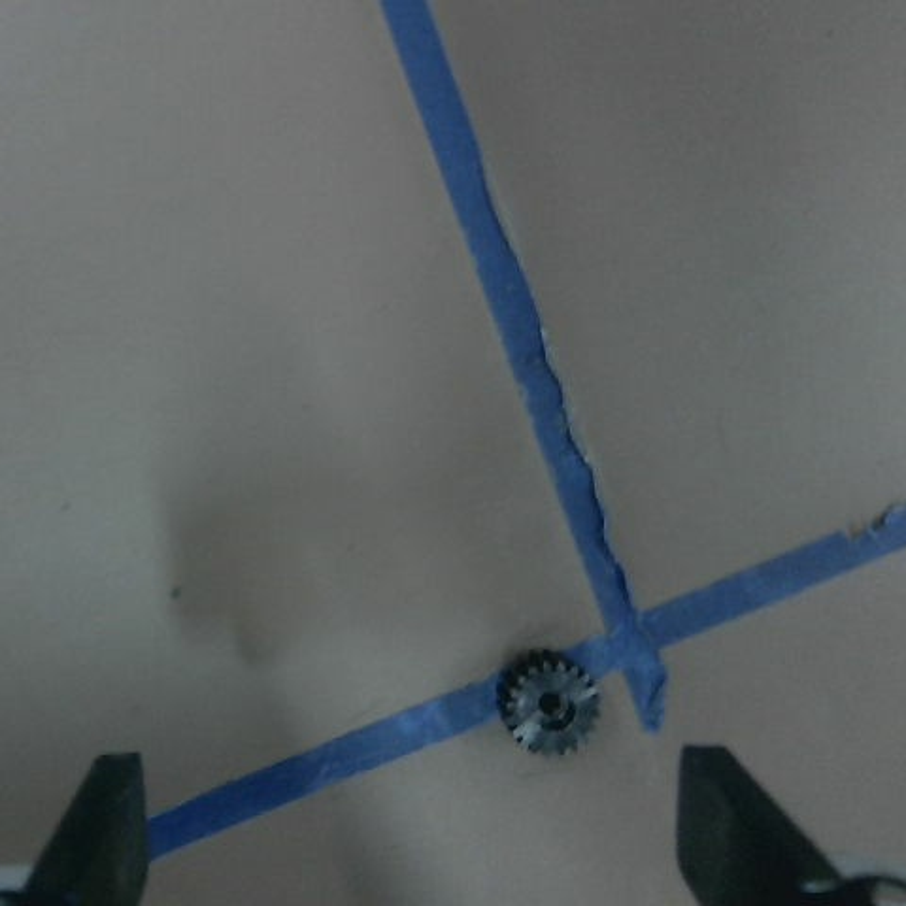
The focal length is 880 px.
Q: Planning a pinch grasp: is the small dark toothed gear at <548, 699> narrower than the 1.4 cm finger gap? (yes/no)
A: no
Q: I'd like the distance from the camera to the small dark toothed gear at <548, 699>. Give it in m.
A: about 0.20 m
